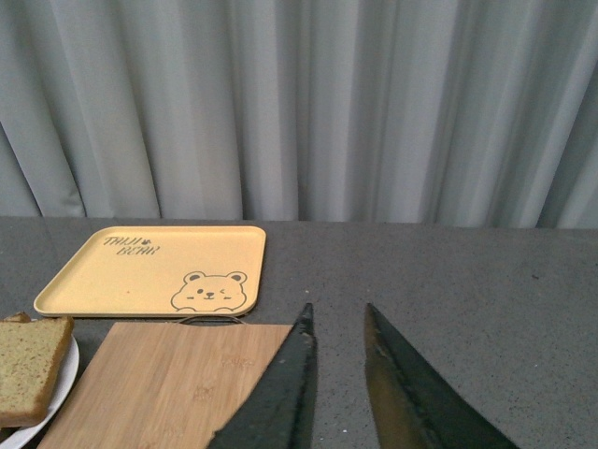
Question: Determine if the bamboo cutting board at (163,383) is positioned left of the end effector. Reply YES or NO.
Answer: YES.

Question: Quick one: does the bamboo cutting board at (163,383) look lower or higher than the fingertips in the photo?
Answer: Lower.

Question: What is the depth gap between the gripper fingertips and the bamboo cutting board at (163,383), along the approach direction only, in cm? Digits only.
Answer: 18.4

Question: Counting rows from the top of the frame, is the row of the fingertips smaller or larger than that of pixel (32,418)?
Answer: Smaller.

